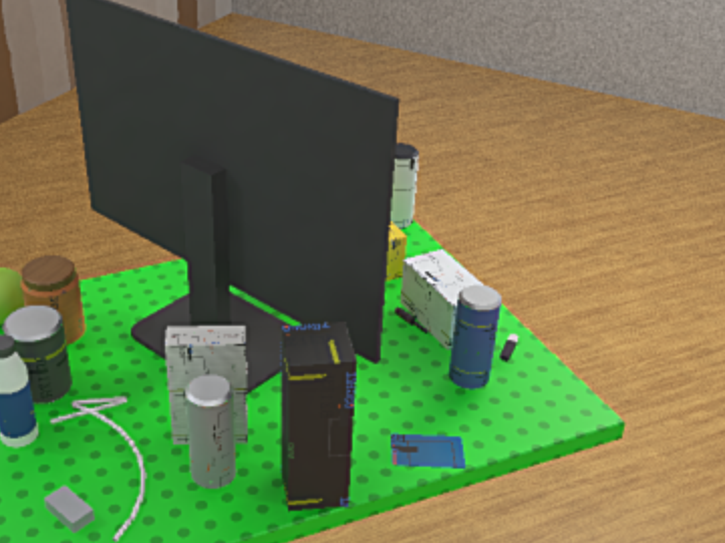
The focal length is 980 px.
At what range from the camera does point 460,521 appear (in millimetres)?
2313

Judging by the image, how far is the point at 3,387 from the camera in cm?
110.2

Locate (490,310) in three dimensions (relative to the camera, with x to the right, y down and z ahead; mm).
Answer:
(154, 48, 1225)

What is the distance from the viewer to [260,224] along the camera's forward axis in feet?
3.895

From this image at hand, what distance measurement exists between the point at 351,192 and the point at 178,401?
32.2 cm

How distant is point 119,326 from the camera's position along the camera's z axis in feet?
4.488

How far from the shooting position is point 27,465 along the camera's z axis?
1130 mm

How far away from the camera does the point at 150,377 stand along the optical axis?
1280 mm

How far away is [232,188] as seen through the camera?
3.916 feet

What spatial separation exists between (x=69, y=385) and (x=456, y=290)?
0.531 metres

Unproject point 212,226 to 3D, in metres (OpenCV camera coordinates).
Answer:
(-0.186, -0.057, 1.207)

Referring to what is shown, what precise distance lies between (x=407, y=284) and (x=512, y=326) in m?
0.157

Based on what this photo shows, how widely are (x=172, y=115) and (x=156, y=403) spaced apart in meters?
0.367

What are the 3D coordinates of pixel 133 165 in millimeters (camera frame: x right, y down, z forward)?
(-310, -144, 1310)

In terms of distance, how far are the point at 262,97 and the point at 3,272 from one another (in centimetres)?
50.1

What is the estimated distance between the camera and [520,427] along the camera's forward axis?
1241 mm

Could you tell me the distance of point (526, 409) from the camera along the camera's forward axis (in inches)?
50.03

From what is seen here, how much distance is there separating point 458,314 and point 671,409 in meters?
1.631
